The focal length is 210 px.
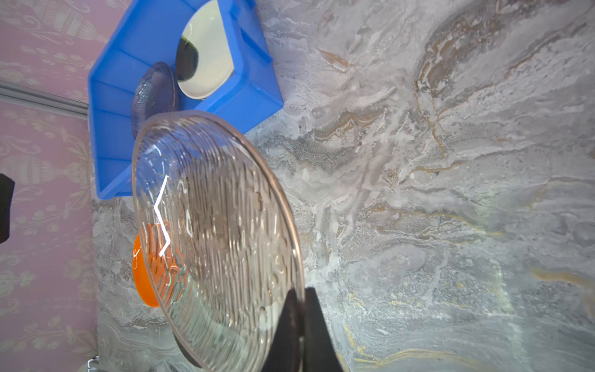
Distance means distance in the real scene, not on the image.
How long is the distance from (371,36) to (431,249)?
226 millimetres

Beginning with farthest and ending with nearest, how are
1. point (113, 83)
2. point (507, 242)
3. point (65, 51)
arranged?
point (65, 51), point (113, 83), point (507, 242)

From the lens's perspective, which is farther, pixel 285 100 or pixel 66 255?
pixel 66 255

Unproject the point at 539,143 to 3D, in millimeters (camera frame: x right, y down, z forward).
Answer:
(197, -29, 171)

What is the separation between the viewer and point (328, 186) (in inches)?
10.16

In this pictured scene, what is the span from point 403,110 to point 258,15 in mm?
267

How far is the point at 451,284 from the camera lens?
19.5cm

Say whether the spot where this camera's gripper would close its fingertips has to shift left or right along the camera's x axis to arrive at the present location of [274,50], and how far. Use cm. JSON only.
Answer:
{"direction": "left", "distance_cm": 3.6}

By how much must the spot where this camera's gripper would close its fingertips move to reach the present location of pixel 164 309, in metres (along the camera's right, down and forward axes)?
(-0.111, 0.049, 0.079)

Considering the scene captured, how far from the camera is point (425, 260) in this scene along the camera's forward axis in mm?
206

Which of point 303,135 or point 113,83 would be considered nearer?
point 303,135

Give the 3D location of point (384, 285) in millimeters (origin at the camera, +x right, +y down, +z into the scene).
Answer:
(91, 104, 223)

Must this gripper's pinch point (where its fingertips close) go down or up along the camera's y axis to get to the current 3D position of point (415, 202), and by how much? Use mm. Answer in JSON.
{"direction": "up", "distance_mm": 30}

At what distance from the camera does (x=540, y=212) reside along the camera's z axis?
16.9 cm

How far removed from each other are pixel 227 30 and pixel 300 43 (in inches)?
4.25

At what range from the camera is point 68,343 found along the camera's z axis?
57.1 centimetres

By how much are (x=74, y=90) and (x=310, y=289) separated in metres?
0.96

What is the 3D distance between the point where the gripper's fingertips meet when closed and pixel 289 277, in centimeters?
1.0

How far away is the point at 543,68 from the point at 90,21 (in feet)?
2.60

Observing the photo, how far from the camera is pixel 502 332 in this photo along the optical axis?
0.579 feet

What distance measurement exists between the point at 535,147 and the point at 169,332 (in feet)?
1.92

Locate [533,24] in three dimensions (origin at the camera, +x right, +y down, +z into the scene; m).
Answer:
(0.197, -0.123, 0.175)

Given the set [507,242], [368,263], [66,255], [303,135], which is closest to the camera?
[507,242]

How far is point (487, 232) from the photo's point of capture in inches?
7.25

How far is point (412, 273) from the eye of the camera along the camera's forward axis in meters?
0.21

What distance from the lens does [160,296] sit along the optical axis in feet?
0.57
